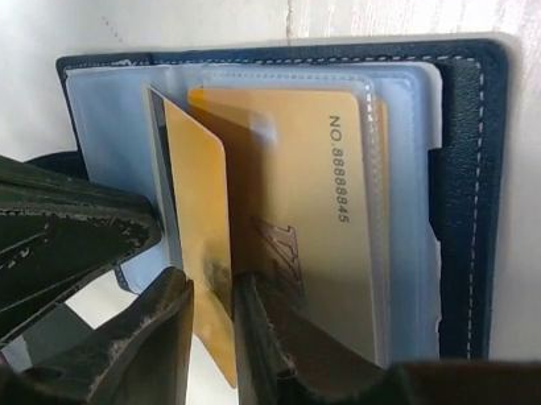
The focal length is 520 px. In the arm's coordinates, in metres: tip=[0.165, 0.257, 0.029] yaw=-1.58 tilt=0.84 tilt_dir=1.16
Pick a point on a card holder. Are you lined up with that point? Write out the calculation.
Card holder: at (466, 169)
Going straight down, the gripper lands at: (215, 275)
Offset right in the image ≈ 0.054 m
Offset up in the image ≈ 0.048 m
Image right, in the arm's axes = (cos(yaw), sin(yaw)) = (cos(-1.58), sin(-1.58)) = (-0.009, -1.000)
Image up, in the arm's axes = (-sin(yaw), cos(yaw)) = (1.000, -0.009)
Move = offset right × image right + offset up × image up = 0.054 × (-0.009, -1.000) + 0.048 × (1.000, -0.009) = (0.048, -0.054) m
Goal = tip + move = (0.165, 0.257) + (0.048, -0.054) = (0.213, 0.203) m
Length of the move = √(0.048² + (-0.054)²) = 0.072 m
Lined up (within 0.02 m)? 0.072 ≥ 0.02, so no
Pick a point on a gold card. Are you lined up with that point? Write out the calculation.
Gold card: at (199, 176)
Going straight down, the gripper lands at: (215, 275)
Offset right in the image ≈ -0.008 m
Offset up in the image ≈ 0.028 m
Image right, in the arm's axes = (cos(yaw), sin(yaw)) = (cos(-1.58), sin(-1.58)) = (-0.009, -1.000)
Image up, in the arm's axes = (-sin(yaw), cos(yaw)) = (1.000, -0.009)
Move = offset right × image right + offset up × image up = -0.008 × (-0.009, -1.000) + 0.028 × (1.000, -0.009) = (0.028, 0.008) m
Goal = tip + move = (0.165, 0.257) + (0.028, 0.008) = (0.193, 0.265) m
Length of the move = √(0.028² + 0.008²) = 0.029 m
Lined up (within 0.02 m)? 0.029 ≥ 0.02, so no
